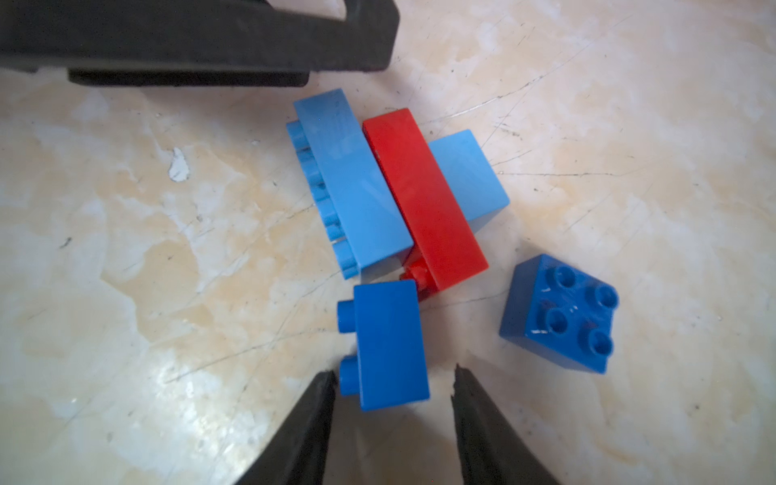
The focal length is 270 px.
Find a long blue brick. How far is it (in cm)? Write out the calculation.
Location: (367, 233)
Endpoints: (312, 195), (377, 166)
Size in the image = sqrt((377 - 312)**2 + (195 - 166)**2) = 71 px
Actual size ~ 2.4 cm
Depth = focal length * actual size / size in the image = 270 * 2.4 / 71 = 9.1 cm
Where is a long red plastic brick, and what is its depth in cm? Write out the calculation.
Location: (445, 258)
Endpoints: (368, 119), (452, 285)
Size in the image = sqrt((452 - 368)**2 + (285 - 119)**2) = 186 px
Actual size ~ 6.3 cm
Depth = focal length * actual size / size in the image = 270 * 6.3 / 186 = 9.1 cm
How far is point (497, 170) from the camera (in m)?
0.140
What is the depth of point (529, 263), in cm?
11.4
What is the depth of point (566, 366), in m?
0.110
